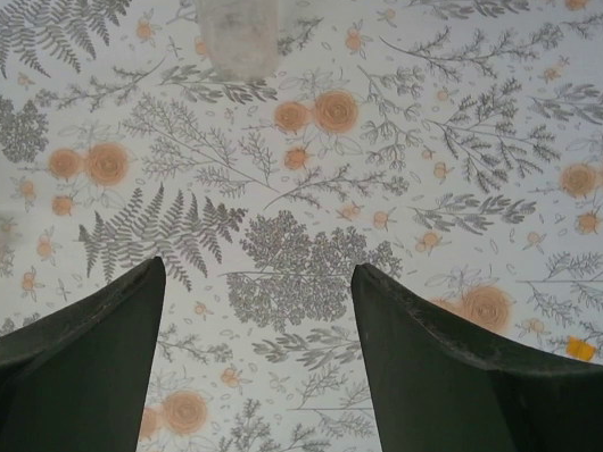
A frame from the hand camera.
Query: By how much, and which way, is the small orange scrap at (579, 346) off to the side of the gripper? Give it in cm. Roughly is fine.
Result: Close to 28 cm to the right.
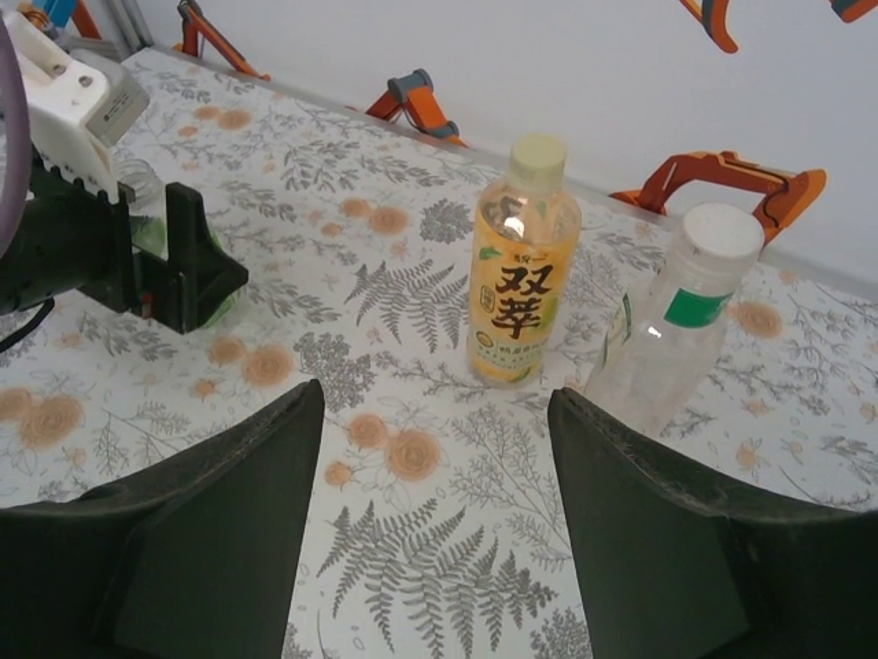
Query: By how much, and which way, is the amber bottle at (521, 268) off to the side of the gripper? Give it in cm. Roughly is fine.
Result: Close to 5 cm to the right.
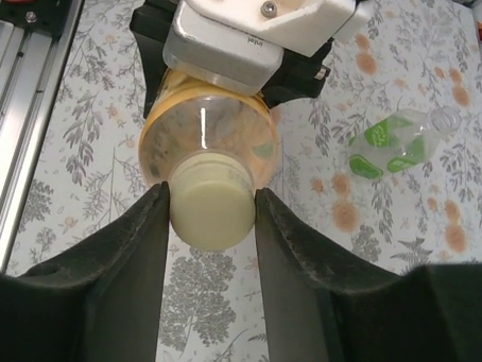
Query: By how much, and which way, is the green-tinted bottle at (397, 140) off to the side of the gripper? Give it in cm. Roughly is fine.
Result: Close to 21 cm to the right.
